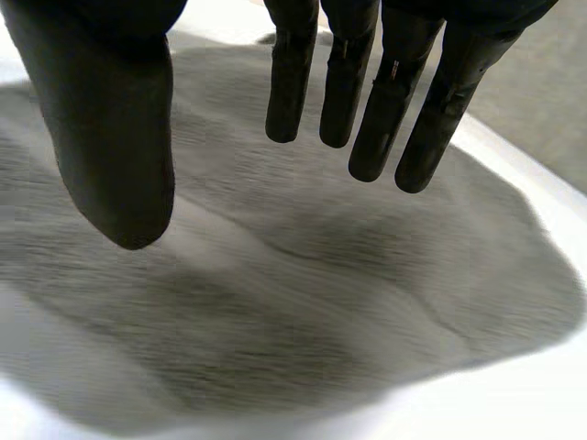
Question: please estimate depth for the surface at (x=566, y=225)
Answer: Close to 0.420 metres.

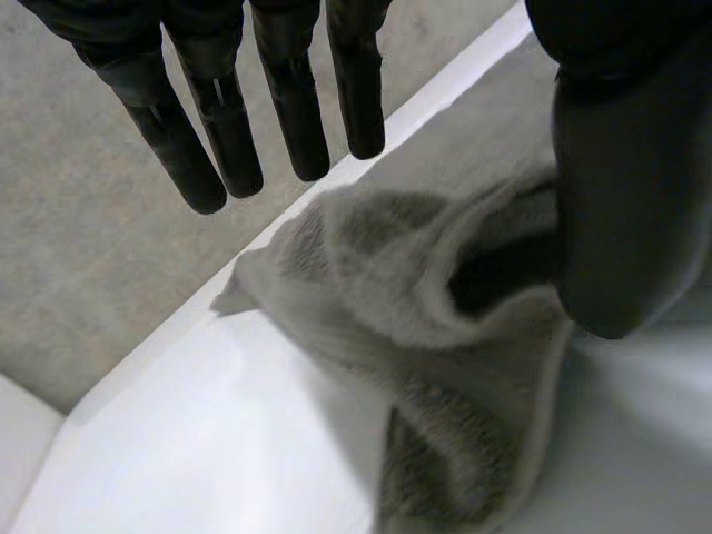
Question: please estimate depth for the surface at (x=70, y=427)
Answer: Close to 0.523 metres.

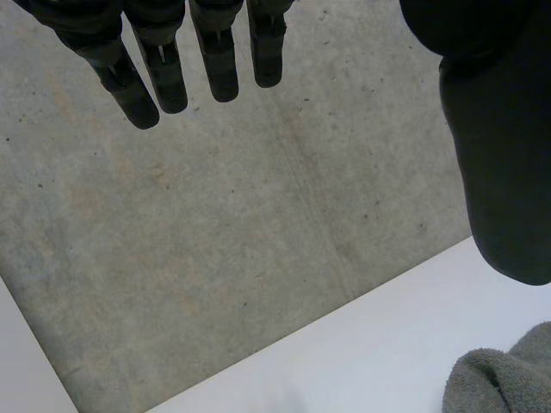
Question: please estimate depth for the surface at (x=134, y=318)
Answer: Close to 0.643 metres.

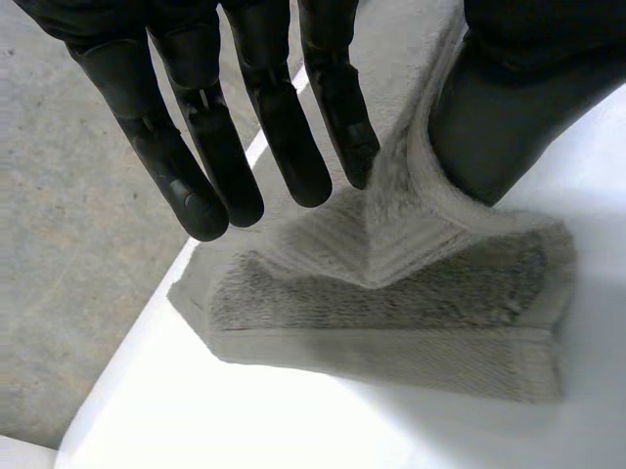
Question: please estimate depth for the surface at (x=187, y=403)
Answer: Close to 0.263 metres.

